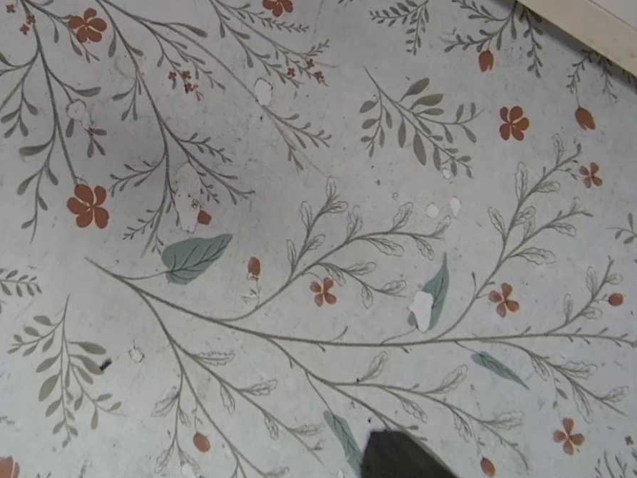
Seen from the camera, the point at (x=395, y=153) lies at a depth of two hundred forty-four millimetres.
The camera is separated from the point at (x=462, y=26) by two hundred sixty millimetres.
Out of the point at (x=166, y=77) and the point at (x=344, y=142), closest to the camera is the point at (x=166, y=77).
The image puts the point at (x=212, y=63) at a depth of two hundred nine millimetres.
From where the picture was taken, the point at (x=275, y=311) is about two hundred seventeen millimetres away.
